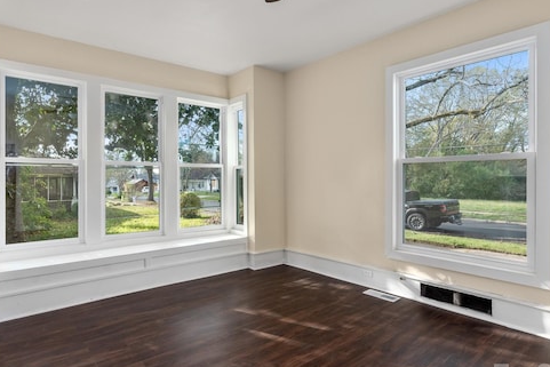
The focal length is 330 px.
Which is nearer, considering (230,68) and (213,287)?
(213,287)

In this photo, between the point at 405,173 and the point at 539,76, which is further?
the point at 405,173

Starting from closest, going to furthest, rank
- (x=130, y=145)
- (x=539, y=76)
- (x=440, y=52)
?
(x=539, y=76) → (x=440, y=52) → (x=130, y=145)

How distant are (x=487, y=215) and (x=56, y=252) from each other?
171 inches

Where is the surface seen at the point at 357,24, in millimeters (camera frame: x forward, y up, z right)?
(3493, 1618, 820)

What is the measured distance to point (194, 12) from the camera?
3.06 metres

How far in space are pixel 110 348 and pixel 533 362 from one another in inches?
117

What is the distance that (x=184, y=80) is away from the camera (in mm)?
4518

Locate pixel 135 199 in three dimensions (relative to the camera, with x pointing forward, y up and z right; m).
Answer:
(4.15, -0.21, -1.81)

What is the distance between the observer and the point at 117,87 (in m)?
3.89

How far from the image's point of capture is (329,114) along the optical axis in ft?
14.4

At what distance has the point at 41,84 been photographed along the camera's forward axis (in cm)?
342

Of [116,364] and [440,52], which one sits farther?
[440,52]

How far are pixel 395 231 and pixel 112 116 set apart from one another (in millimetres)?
3574

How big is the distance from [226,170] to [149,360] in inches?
123

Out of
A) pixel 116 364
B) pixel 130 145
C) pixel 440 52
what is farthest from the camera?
pixel 130 145

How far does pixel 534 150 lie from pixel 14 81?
16.0 ft

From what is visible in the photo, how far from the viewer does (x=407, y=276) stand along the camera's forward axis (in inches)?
142

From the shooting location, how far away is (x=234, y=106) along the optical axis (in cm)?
501

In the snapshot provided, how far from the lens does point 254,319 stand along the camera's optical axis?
2972mm

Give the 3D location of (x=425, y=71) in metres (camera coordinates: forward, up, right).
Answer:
(3.56, 1.14, 1.52)

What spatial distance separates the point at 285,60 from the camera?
4454mm

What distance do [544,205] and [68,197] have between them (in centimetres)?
453
